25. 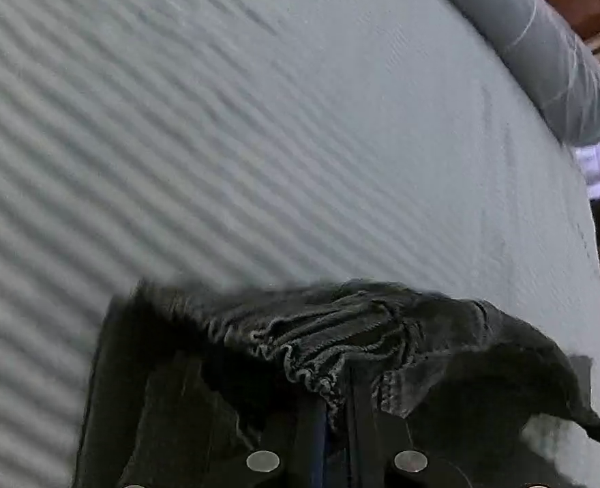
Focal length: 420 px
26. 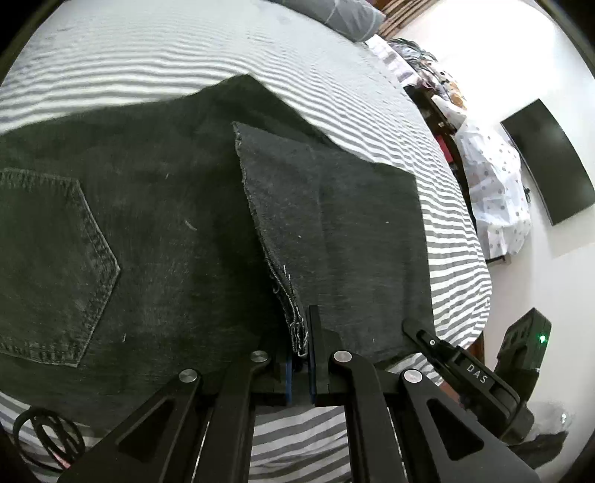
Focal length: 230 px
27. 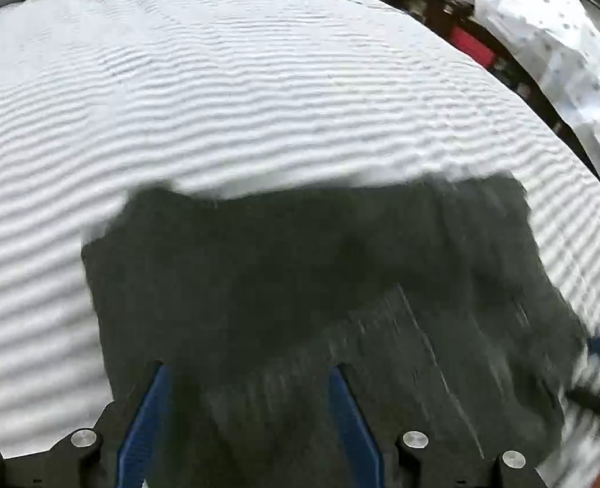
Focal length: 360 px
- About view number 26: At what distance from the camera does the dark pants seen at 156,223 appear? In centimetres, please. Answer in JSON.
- {"result_cm": 11.0}
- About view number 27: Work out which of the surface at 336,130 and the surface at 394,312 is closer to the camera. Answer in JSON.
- {"result": "surface at 394,312"}
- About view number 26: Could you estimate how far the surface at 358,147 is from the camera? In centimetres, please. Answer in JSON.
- {"result_cm": 26.7}
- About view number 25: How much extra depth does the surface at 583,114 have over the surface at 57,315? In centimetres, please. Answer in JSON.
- {"result_cm": 70.4}
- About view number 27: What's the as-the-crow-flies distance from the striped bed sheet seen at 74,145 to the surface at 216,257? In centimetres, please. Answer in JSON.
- {"result_cm": 14.9}
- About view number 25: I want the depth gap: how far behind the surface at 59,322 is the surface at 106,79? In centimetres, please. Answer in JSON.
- {"result_cm": 5.2}
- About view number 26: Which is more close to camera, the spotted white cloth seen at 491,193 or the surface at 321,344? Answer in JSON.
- {"result": "surface at 321,344"}
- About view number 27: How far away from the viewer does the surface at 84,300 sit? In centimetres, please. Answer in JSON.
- {"result_cm": 15.5}
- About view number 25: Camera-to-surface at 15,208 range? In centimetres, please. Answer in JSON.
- {"result_cm": 18.2}
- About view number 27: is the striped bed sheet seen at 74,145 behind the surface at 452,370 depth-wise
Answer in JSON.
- {"result": true}
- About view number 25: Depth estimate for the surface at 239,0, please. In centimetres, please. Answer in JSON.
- {"result_cm": 33.2}
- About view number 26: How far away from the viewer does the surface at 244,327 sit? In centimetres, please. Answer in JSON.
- {"result_cm": 12.3}
